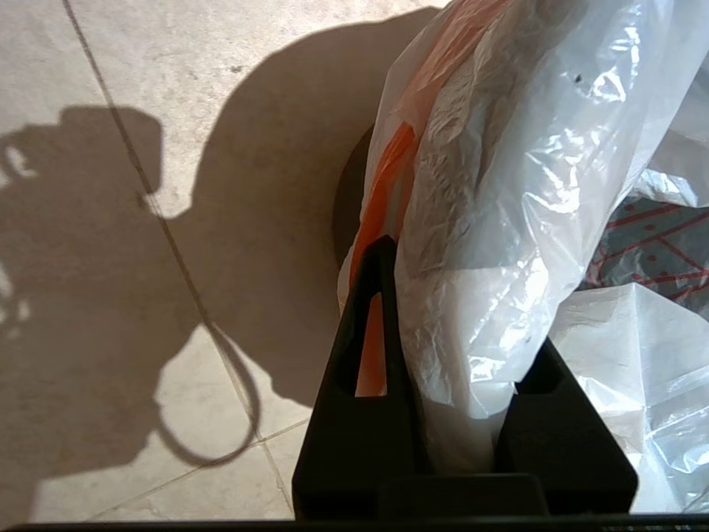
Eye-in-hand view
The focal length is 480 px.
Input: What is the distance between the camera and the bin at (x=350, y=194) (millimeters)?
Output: 344
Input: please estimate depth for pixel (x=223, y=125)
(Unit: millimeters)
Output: 310
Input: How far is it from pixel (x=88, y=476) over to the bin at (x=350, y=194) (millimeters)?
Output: 261
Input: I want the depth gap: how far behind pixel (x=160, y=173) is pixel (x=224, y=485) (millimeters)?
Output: 55
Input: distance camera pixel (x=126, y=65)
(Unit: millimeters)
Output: 288
